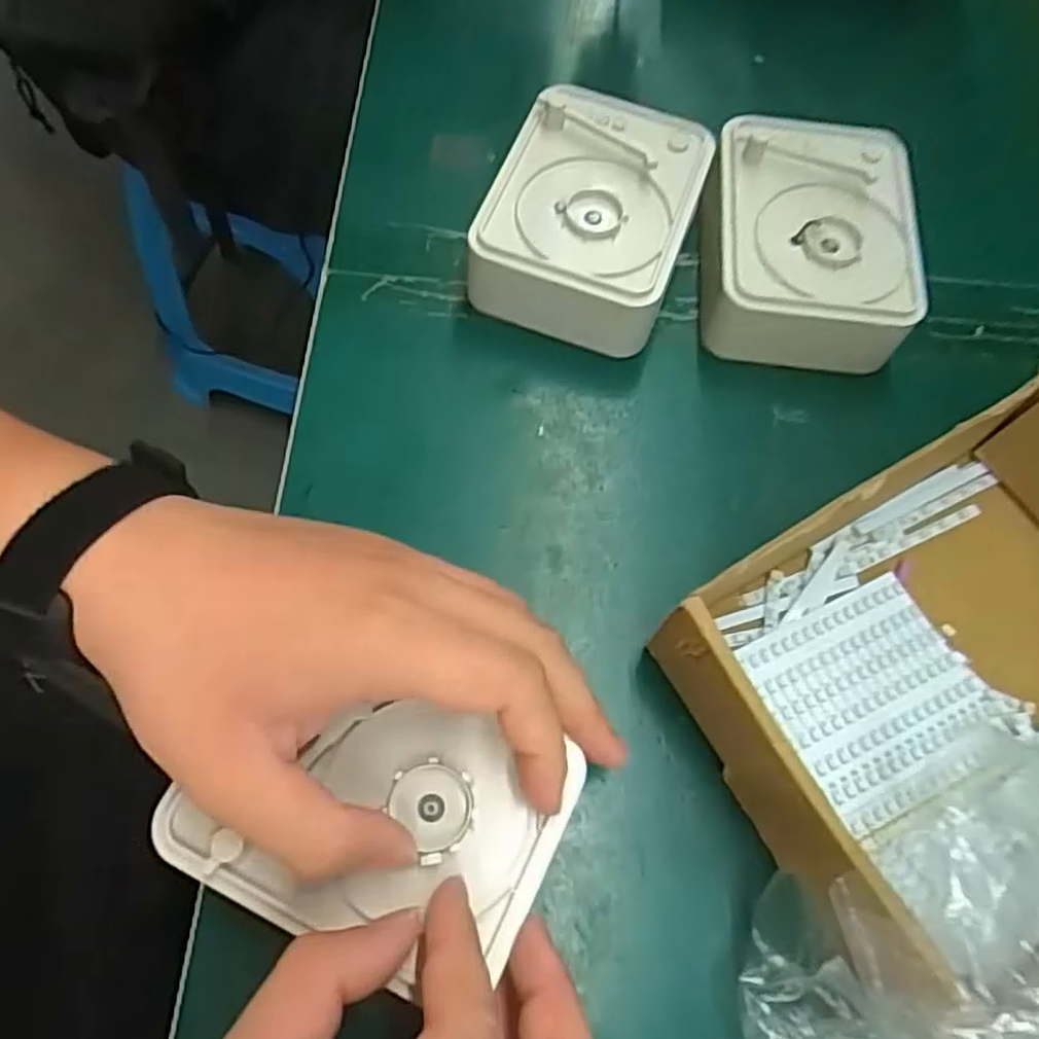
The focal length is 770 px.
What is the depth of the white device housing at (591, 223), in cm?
39.8
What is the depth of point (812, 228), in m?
0.372
